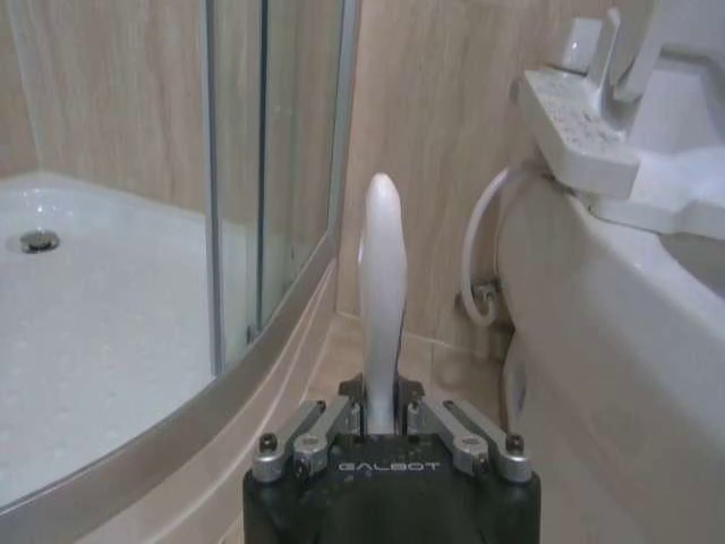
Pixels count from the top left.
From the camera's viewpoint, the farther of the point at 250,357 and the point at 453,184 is the point at 453,184.
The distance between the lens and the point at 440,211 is 0.84 m.
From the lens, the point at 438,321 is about 0.94 m away.
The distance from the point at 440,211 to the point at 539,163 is 0.30 m.
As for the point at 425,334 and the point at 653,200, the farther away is the point at 425,334.
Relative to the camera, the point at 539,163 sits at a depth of 0.55 m.
